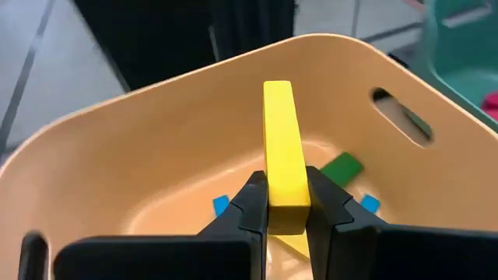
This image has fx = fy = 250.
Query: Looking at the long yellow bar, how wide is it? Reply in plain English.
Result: About 0.6 inches across.
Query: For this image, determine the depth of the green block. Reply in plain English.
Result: The depth is 9.6 inches.
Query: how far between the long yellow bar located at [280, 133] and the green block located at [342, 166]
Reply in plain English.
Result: It's about 6.2 inches.
